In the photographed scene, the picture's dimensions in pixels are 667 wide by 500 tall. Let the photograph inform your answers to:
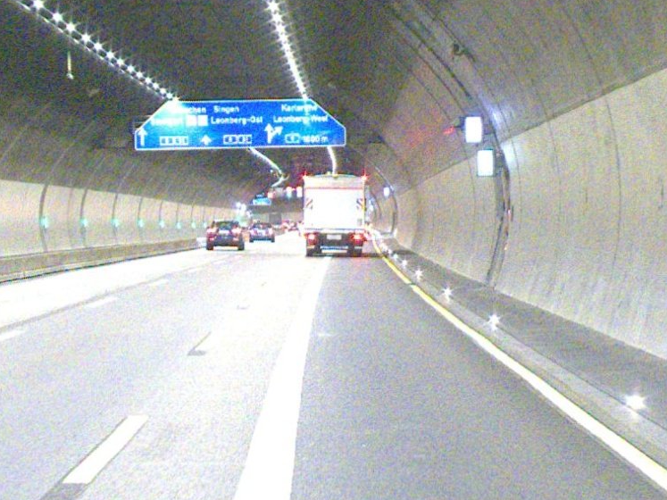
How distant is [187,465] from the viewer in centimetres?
1890

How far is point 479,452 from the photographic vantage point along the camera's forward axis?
20.0 meters

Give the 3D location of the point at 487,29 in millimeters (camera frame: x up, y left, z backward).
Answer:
(3989, -2804, -55786)

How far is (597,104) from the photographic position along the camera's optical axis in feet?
144

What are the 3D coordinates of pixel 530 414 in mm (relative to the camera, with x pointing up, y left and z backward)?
(-1303, -1568, -24337)

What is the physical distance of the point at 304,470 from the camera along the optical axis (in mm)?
18678

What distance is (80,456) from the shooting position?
63.8 ft

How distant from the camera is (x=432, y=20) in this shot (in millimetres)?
65541

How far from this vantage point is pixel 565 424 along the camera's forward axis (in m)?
23.1

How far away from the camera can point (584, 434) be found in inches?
866

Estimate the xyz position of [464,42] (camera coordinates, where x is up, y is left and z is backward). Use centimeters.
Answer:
(427, -272, -6345)

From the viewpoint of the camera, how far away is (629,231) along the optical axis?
4073 cm
